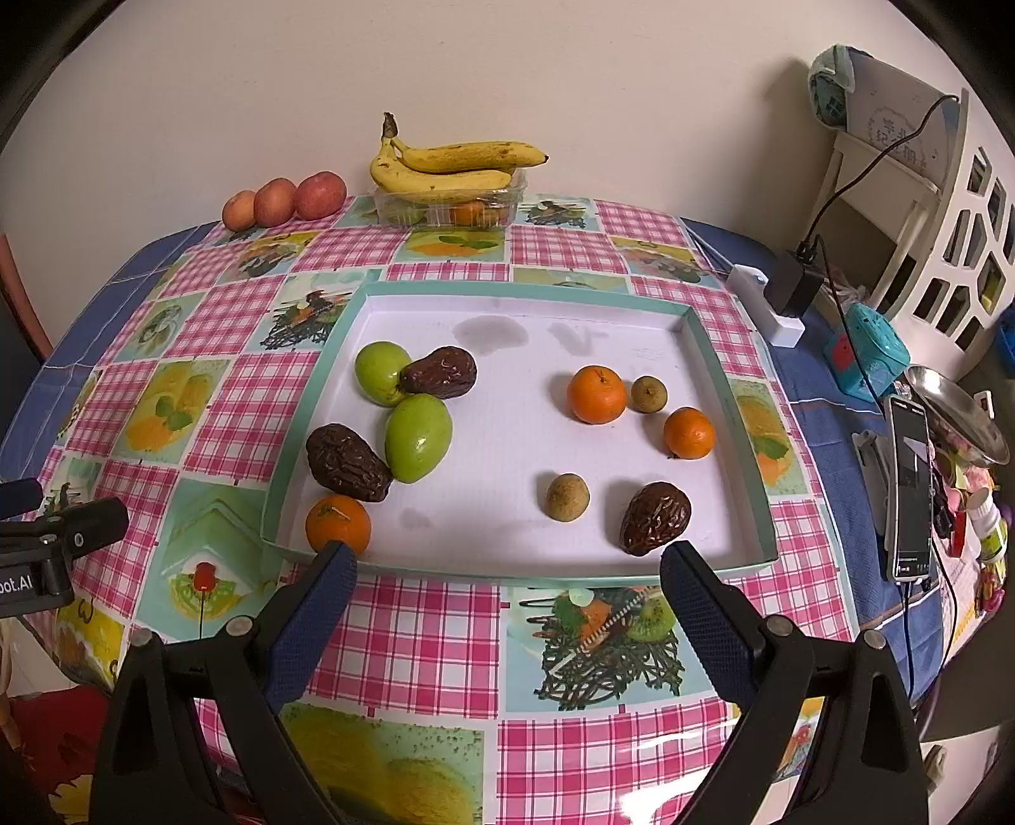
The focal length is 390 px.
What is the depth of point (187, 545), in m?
0.19
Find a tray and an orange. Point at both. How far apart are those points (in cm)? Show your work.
Tray: pixel (474, 520), depth ≈ 21.7 cm
Orange: pixel (597, 396), depth ≈ 23.8 cm
Offset in the image plane ≈ 10.4 cm
Depth offset = 23.8 - 21.7 = 2.1 cm
Total distance = sqrt(offset in the image plane^2 + depth offset^2) = sqrt(10.4^2 + 2.1^2) = 10.6 cm
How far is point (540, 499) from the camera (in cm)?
22.7
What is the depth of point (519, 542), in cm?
21.1
